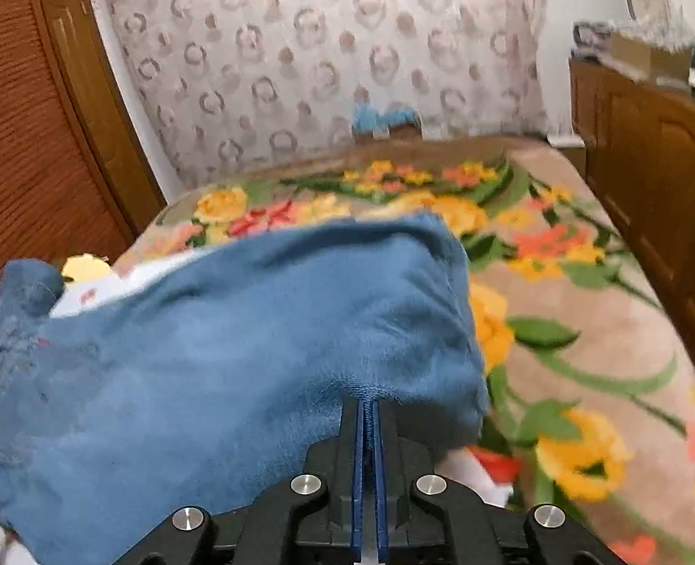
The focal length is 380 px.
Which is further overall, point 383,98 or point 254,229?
point 383,98

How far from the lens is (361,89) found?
1761mm

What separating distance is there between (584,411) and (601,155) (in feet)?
4.956

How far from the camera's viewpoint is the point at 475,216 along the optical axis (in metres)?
0.810

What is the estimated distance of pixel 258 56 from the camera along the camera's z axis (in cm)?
169.5

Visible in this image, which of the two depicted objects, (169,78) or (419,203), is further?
(169,78)

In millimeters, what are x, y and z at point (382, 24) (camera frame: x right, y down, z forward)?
(153, -1250, 1547)

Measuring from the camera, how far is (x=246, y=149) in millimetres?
2022

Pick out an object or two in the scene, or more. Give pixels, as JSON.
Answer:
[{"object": "jeans", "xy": [221, 362]}]

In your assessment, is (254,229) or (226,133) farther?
(226,133)

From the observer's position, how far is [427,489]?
73mm

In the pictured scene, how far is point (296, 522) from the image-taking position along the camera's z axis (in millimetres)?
66

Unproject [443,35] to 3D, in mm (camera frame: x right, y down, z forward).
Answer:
(439, -1190, 1522)

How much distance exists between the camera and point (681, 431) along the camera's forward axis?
0.312 metres

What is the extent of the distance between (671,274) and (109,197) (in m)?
2.007

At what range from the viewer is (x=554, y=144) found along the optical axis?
1.573m

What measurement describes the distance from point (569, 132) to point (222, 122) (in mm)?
1854

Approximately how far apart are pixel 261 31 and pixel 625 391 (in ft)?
6.657
